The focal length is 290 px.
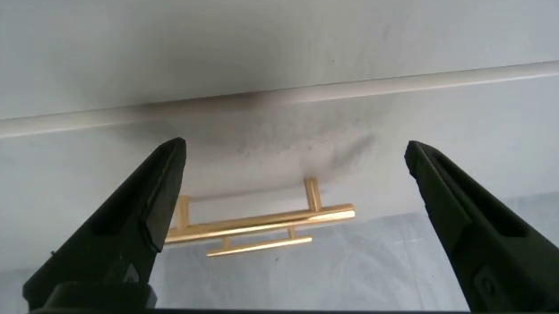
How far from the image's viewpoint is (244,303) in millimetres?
608

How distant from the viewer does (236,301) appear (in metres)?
0.62

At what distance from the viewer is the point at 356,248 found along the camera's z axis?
0.65 m

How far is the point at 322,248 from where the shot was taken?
25.75 inches

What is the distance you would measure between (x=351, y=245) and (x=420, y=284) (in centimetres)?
16.6

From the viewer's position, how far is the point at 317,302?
60.9 cm

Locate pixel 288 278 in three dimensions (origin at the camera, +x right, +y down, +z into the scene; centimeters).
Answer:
(2.0, 26.4, 63.2)

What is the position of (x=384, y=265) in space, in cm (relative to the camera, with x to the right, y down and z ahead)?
(23.1, 23.9, 64.2)

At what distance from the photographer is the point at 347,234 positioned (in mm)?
658

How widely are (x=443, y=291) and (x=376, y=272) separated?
0.15 m

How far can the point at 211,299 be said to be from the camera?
2.029 ft

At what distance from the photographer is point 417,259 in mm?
648

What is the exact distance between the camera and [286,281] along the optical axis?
2.067ft

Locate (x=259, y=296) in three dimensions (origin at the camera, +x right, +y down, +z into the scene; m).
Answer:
(-0.043, 0.298, 0.619)
